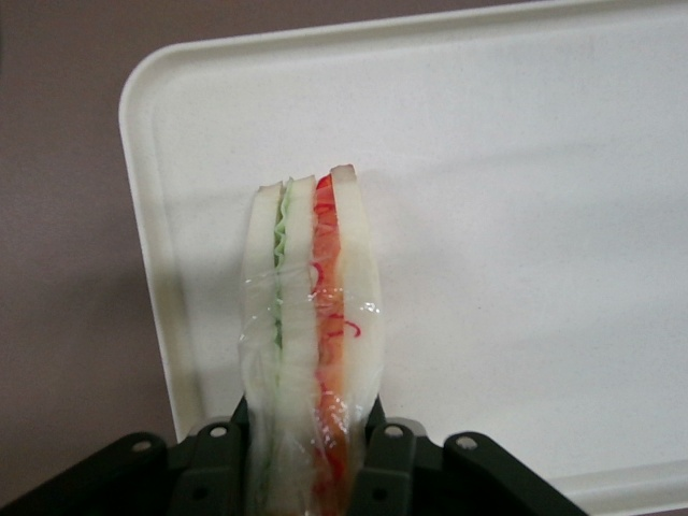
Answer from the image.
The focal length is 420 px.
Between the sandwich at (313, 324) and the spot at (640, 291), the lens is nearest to the sandwich at (313, 324).
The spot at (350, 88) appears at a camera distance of 8 inches.
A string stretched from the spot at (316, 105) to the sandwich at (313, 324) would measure 5 inches.
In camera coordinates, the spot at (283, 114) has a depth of 8 inches.
